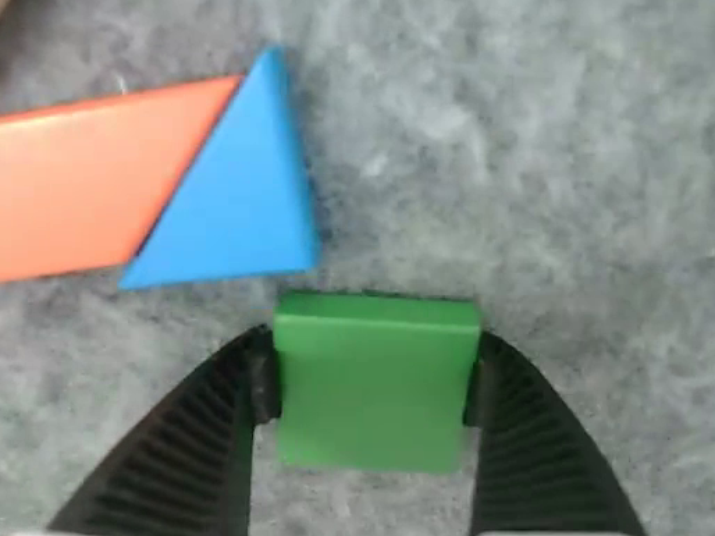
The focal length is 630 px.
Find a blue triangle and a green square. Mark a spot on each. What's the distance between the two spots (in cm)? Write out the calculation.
Blue triangle: at (230, 195), depth ≈ 9.7 cm
Green square: at (376, 383), depth ≈ 11.1 cm
Offset in the image plane ≈ 3.9 cm
Depth offset = 11.1 - 9.7 = 1.4 cm
Total distance = √(offset in the image plane² + depth offset²) = √(3.9² + 1.4²) = 4.1 cm
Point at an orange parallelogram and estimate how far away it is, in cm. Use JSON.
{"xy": [56, 188], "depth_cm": 9.6}
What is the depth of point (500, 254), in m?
0.11
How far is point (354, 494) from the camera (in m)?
0.14
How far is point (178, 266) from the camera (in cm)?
10.2
